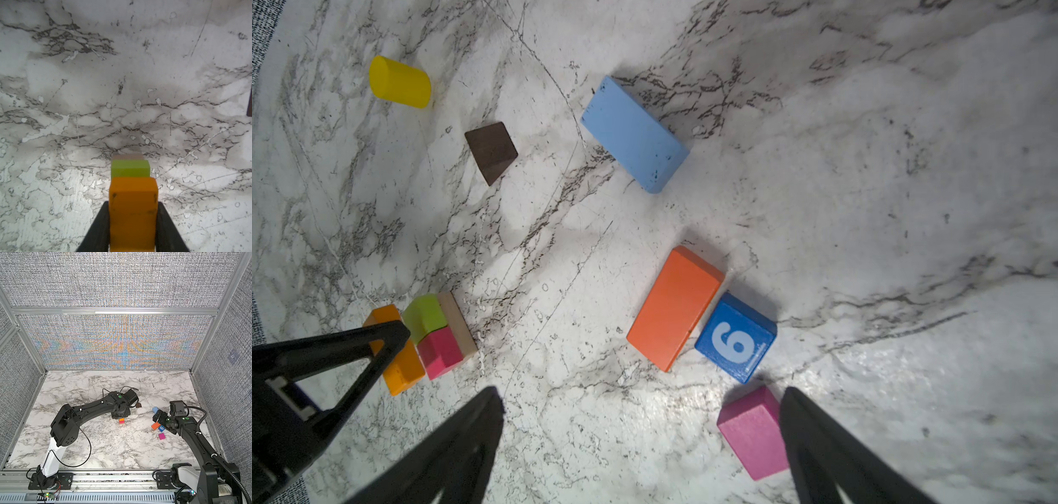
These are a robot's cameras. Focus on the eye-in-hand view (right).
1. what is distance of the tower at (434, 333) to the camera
Maybe 0.226 m.
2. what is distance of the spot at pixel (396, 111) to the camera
Maybe 0.258 m.
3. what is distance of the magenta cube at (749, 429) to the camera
Maybe 0.148 m.
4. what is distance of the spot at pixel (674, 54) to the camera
Maybe 0.152 m.
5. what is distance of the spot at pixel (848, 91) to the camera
Maybe 0.125 m.
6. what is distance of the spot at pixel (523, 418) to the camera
Maybe 0.236 m.
